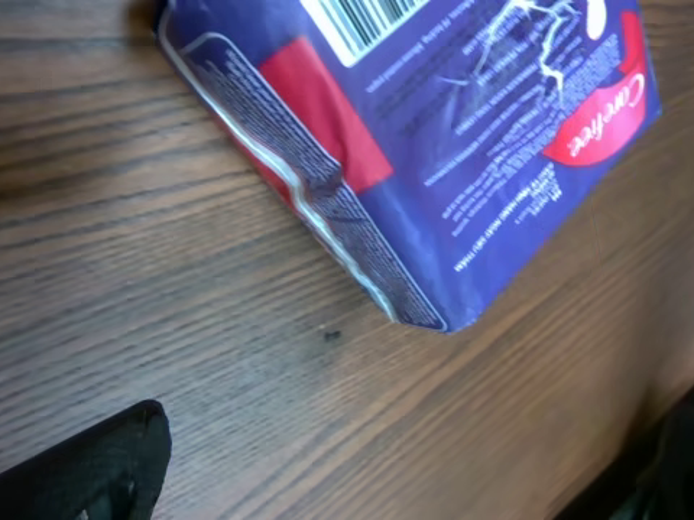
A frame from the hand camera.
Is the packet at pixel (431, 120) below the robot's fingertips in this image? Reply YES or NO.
NO.
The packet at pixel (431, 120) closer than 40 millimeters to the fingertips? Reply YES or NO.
NO.
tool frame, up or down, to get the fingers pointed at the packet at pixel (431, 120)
Up.
